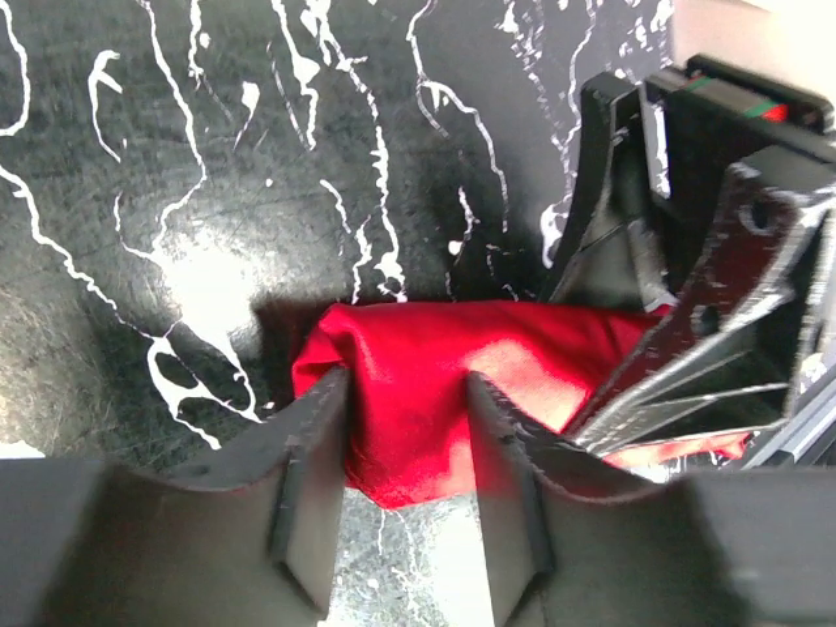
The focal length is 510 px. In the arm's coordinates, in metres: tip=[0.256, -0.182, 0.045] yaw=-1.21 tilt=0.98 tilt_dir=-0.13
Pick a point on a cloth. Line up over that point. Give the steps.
Cloth: at (410, 353)
Spot straight below the gripper: (413, 384)
Error right in the picture ≈ -0.003 m
Error up in the picture ≈ 0.009 m
Picture right, in the arm's axes = (cos(yaw), sin(yaw)) = (cos(-1.21), sin(-1.21)) = (0.353, -0.936)
Picture up, in the arm's axes = (-sin(yaw), cos(yaw)) = (0.936, 0.353)
Move = error right · picture right + error up · picture up = -0.003 · (0.353, -0.936) + 0.009 · (0.936, 0.353) = (0.007, 0.006) m
New position = tip + move = (0.256, -0.182) + (0.007, 0.006) = (0.263, -0.176) m
Length of the move = √(0.007² + 0.006²) = 0.009 m
Lined up already (within 0.02 m)? 0.009 < 0.02, so yes
